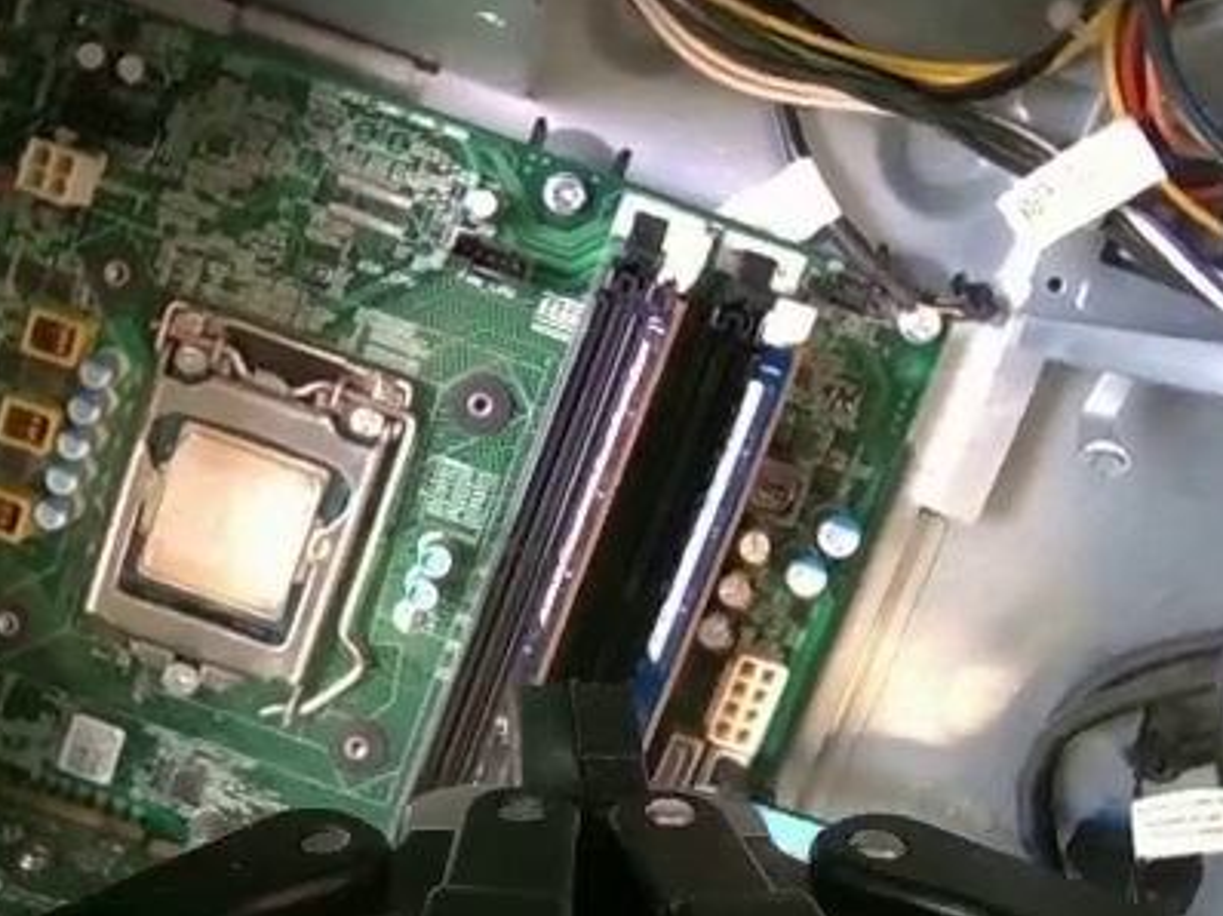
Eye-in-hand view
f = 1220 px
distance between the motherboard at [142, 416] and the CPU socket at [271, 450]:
2.6 cm
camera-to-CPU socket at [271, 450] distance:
23.4 cm
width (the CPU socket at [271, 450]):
5.0 cm
